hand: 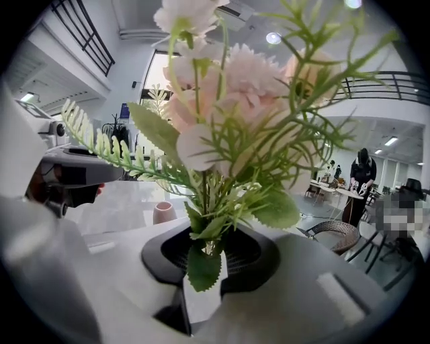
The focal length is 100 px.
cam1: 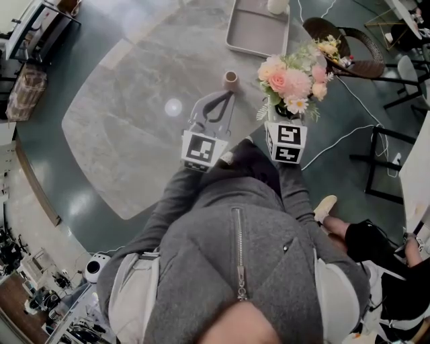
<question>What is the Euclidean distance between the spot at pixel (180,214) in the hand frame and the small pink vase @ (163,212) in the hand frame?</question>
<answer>about 213mm</answer>
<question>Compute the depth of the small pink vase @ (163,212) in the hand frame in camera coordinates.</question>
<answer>about 172mm</answer>
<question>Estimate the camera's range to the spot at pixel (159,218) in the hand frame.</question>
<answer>about 170mm</answer>
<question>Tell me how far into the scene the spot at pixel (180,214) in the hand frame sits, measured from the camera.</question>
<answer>about 360mm</answer>
